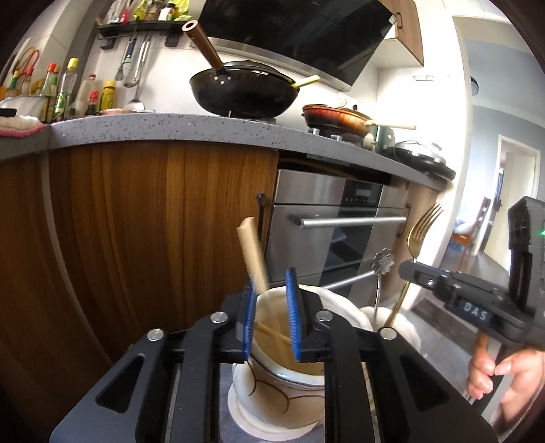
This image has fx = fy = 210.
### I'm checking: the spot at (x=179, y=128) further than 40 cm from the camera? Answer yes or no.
No

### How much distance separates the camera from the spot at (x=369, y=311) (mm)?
Depth: 182 mm.

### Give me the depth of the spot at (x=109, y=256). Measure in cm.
Maybe 31.6 cm.

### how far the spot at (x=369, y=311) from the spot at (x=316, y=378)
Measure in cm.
It comes to 12.6 cm.

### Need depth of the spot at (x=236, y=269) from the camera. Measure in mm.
Maybe 464 mm.

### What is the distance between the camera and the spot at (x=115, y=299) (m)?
0.346 m from the camera.

